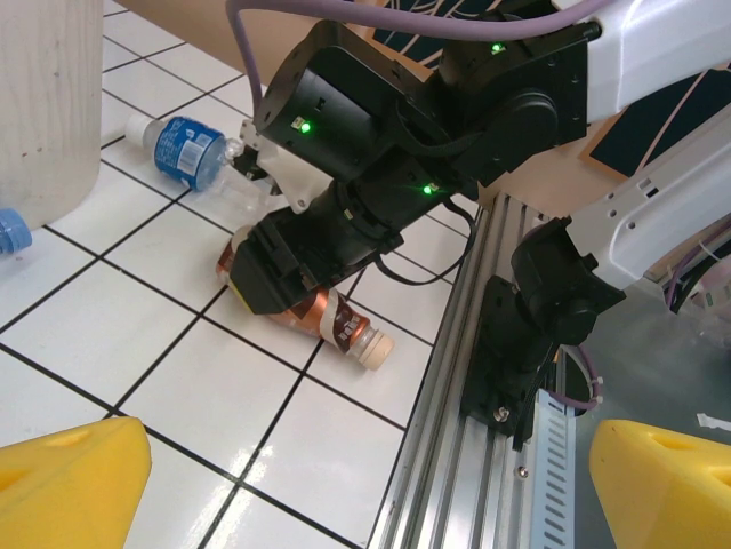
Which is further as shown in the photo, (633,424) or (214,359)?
(214,359)

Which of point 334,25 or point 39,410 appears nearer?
point 334,25

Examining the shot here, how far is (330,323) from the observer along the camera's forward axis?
0.372m

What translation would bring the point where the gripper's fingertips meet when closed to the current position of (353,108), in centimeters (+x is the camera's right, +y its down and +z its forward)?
(-0.6, -12.0, 13.5)

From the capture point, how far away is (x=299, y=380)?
375 mm

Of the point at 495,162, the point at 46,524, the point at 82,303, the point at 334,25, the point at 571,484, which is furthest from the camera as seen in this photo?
the point at 571,484

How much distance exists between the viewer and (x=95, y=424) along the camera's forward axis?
85mm

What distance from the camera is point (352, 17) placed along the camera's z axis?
0.601ft

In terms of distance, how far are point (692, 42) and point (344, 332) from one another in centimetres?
28.7

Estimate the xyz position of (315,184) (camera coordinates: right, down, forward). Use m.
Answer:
(-0.033, -0.065, 0.319)

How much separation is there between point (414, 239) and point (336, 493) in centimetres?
31.5

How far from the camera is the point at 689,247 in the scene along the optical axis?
0.624m

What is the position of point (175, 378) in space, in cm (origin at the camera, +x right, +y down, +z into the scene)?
(-14.2, 7.6, 33.9)

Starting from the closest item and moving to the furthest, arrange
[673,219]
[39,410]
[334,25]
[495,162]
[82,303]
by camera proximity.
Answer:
[334,25], [495,162], [39,410], [673,219], [82,303]

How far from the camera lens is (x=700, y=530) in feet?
0.216

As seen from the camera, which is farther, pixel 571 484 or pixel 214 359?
pixel 571 484

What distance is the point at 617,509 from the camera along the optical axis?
0.086 metres

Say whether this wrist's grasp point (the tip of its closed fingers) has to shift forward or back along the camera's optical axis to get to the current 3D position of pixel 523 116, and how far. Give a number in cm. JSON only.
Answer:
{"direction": "forward", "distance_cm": 12.7}

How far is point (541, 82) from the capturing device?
219 millimetres

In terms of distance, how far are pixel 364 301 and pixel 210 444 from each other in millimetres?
201

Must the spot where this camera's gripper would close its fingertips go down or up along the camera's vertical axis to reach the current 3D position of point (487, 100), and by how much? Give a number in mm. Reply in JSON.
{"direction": "up", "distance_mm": 122}

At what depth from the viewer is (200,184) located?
1.488ft

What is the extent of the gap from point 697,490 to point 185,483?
30.2 cm

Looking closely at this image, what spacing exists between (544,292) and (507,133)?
18.8cm

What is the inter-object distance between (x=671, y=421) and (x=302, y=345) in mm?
421

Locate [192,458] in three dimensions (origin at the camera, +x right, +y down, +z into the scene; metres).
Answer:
(-0.117, 0.124, 0.307)

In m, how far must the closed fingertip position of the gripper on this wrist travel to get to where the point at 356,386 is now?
0.302
